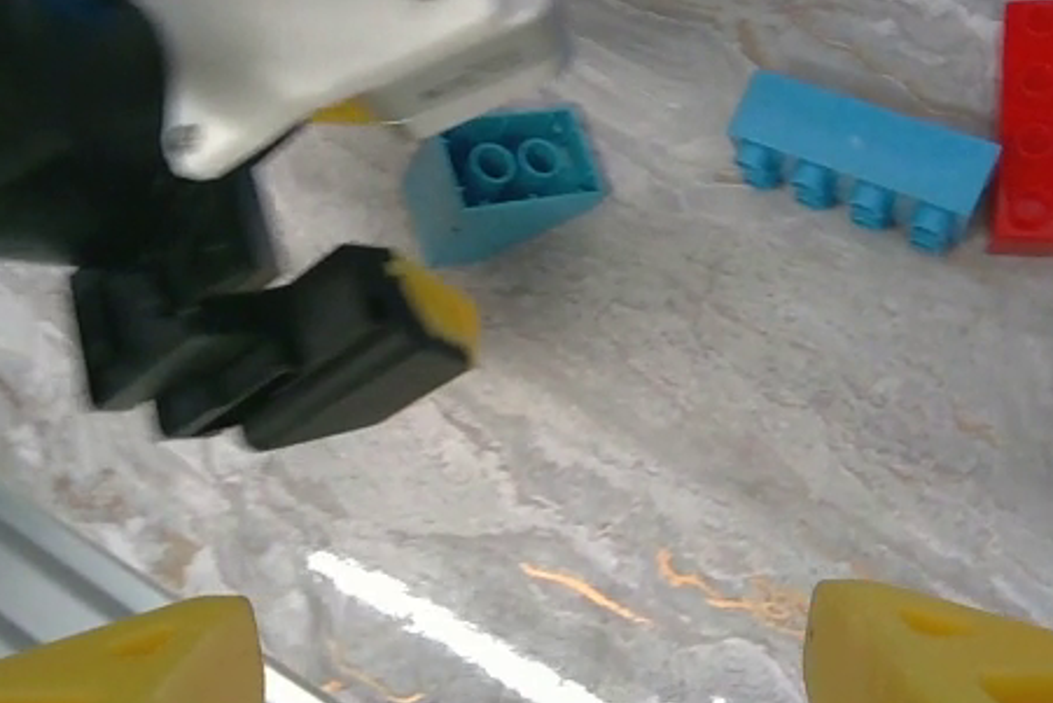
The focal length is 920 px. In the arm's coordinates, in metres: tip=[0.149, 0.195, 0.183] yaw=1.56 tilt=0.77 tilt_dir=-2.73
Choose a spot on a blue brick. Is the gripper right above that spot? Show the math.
Blue brick: at (909, 173)
Spot straight below the gripper: (760, 557)
Offset right in the picture ~ 0.047 m
Offset up in the picture ~ 0.092 m
Picture right, in the arm's axes = (cos(yaw), sin(yaw)) = (cos(1.56), sin(1.56)) = (0.011, 1.000)
Picture up, in the arm's axes = (-sin(yaw), cos(yaw)) = (-1.000, 0.011)
Move = offset right * picture right + offset up * picture up = 0.047 * (0.011, 1.000) + 0.092 * (-1.000, 0.011) = (-0.091, 0.048) m
New position = tip + move = (0.149, 0.195) + (-0.091, 0.048) = (0.058, 0.243) m
Distance to move = sqrt((-0.091)**2 + 0.048**2) = 0.103 m
Lined up (within 0.02 m)? 0.103 >= 0.02, so no
